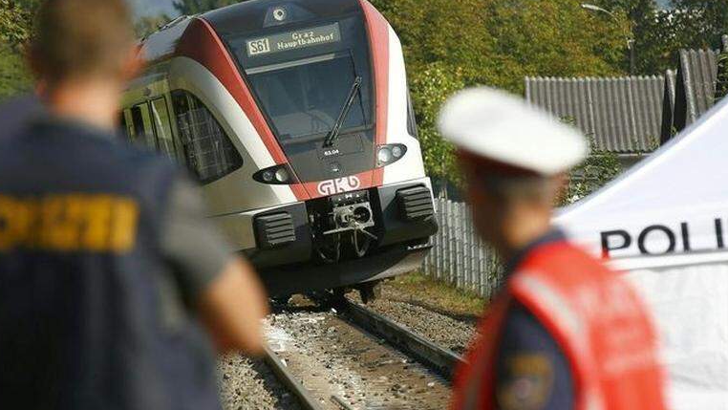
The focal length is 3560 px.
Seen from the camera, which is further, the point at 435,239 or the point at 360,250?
the point at 435,239

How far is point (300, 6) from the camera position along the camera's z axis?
40.8m

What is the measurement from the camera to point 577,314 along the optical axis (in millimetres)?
6165

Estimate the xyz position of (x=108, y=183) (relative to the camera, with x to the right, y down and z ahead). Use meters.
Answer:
(-0.42, -0.04, 5.88)

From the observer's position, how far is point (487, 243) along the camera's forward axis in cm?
669

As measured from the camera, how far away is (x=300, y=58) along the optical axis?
40.1 m

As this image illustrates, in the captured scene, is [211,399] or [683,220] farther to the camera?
[683,220]

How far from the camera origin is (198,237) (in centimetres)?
594

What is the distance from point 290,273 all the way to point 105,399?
116 feet

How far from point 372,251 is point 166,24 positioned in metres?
4.50

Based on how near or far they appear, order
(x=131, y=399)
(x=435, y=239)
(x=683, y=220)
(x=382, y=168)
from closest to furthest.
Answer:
1. (x=131, y=399)
2. (x=683, y=220)
3. (x=382, y=168)
4. (x=435, y=239)

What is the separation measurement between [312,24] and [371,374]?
6.90m

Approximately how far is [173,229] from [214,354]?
0.28 metres

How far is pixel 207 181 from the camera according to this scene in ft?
133

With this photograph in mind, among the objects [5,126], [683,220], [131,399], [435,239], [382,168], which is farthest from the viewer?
[435,239]

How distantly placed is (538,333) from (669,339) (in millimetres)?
12915

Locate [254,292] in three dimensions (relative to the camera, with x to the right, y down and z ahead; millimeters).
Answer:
(-189, 152, 6137)

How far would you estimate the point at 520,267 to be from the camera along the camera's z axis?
6331 millimetres

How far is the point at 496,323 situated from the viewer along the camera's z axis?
630cm

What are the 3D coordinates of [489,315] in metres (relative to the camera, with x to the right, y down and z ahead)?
(0.23, 0.20, 6.49)

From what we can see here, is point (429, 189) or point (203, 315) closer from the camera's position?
point (203, 315)

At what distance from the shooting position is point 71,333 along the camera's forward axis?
582cm

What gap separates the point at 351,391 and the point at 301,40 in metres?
9.00
